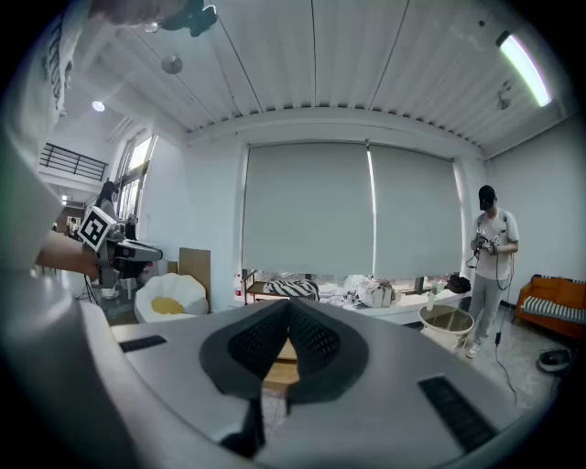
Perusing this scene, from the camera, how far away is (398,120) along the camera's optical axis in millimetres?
1264

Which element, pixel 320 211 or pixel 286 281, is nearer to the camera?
pixel 286 281

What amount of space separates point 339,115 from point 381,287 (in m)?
2.139

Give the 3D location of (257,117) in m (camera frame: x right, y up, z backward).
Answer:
(-0.454, 1.562, -1.553)

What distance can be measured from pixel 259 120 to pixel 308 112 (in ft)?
2.140

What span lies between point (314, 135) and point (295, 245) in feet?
4.986

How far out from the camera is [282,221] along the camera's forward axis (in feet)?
5.705

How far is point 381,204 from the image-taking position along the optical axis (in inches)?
61.22

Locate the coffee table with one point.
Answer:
(282, 374)

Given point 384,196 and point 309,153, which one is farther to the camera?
point 309,153

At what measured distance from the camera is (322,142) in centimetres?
169.9

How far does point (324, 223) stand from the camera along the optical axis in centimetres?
165.9

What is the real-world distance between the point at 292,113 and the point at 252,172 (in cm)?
97.9

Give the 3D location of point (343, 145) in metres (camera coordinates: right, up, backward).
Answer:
(0.726, 1.188, -1.653)

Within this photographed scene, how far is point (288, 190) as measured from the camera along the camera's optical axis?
1741 mm

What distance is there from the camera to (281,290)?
3.926ft

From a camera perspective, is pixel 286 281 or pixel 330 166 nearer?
pixel 286 281

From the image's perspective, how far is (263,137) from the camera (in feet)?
5.700
